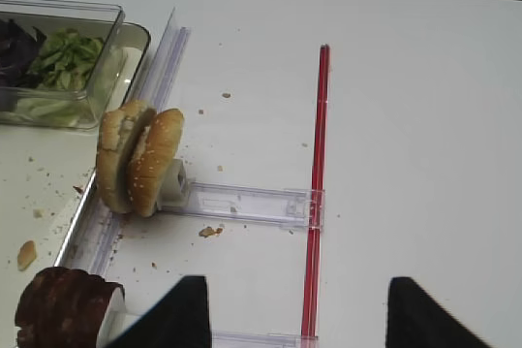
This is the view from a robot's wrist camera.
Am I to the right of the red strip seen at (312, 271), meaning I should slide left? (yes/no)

No.

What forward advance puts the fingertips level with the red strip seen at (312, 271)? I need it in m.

Roughly 0.224 m ahead of the tips.

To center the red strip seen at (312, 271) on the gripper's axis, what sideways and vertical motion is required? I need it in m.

Go 0.012 m to the right and 0.131 m down.

